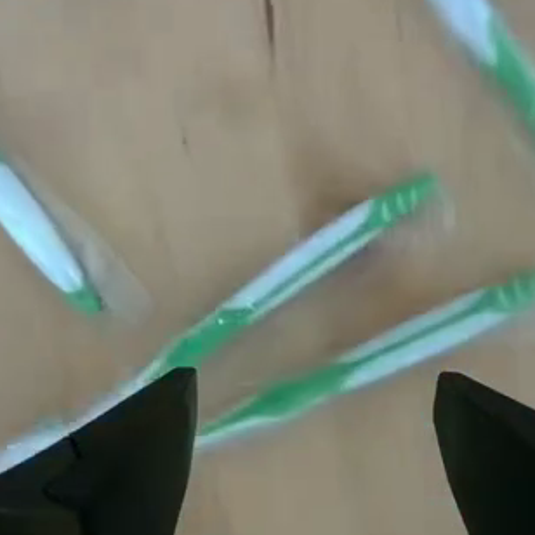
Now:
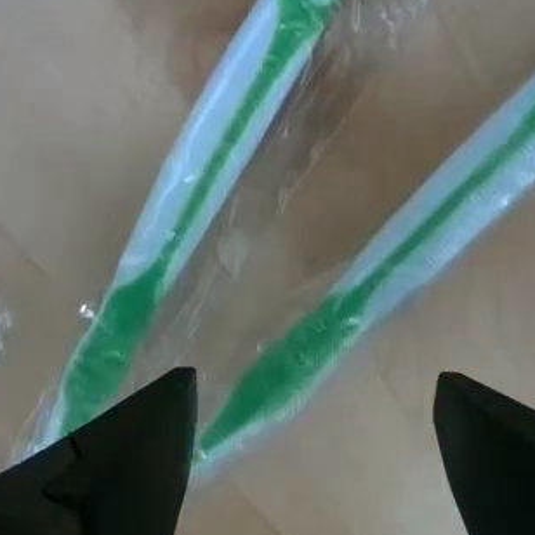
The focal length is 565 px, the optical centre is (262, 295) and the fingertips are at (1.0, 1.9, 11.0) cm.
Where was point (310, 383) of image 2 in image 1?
[303, 407]
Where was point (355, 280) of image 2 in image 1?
[354, 357]
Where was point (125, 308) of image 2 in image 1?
[229, 319]
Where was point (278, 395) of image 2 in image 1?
[275, 408]
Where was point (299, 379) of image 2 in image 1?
[296, 402]
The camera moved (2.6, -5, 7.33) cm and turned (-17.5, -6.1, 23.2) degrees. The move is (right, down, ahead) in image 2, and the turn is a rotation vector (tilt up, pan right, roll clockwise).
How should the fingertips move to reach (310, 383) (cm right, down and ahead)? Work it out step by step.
In image 1: (303, 407)
Lens distortion: small
Corrected for the turn = (303, 407) rotated by (17.5, 6.1, -23.2) degrees = (369, 200)
Disparity in y = 200 - 383 = -183 px
Pixels from centre = 200 - 295 = -95 px
Depth = (focal length * move down - pixels from centre * move ahead) / disparity = (565 * (-5) - (-95) * 7.33) / (-183) = (-2825 - (-696.35)) / (-183) = -2128.65 / (-183) = 11.6 cm
Right of the camera = (x - centre x) * depth / focal length = (310 - 262) * 11.6 / 565 = 1.0 cm
Down from the camera = (y - centre y) * depth / focal length = (383 - 295) * 11.6 / 565 = 1.8 cm
From the fingertips = (right, down, depth) - fingertips = (1.0, 1.8, 11.6) - (1.0, 1.9, 11.0) = (0.0, -0.1, 0.6) cm
Between the fingers? maybe
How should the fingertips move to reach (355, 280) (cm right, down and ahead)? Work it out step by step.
In image 1: (354, 357)
Lens distortion: small
Corrected for the turn = (354, 357) rotated by (17.5, 6.1, -23.2) degrees = (401, 130)
Disparity in y = 130 - 280 = -150 px
Pixels from centre = 130 - 295 = -165 px
Depth = (focal length * move down - pixels from centre * move ahead) / disparity = (565 * (-5) - (-165) * 7.33) / (-150) = (-2825 - (-1209.45)) / (-150) = -1615.55 / (-150) = 10.8 cm
Right of the camera = (x - centre x) * depth / focal length = (355 - 262) * 10.8 / 565 = 1.8 cm
Down from the camera = (y - centre y) * depth / focal length = (280 - 295) * 10.8 / 565 = -0.3 cm
From the fingertips = (right, down, depth) - fingertips = (1.8, -0.3, 10.8) - (1.0, 1.9, 11.0) = (0.8, -2.2, -0.2) cm
Between the fingers? no
